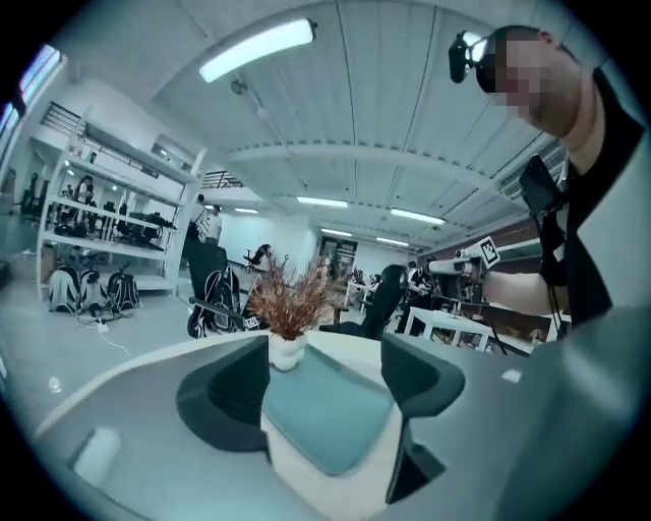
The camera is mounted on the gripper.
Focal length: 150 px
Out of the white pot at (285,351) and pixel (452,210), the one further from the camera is pixel (452,210).
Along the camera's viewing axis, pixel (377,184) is 2.9 metres out.
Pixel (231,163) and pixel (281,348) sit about 3.9 metres from each other.
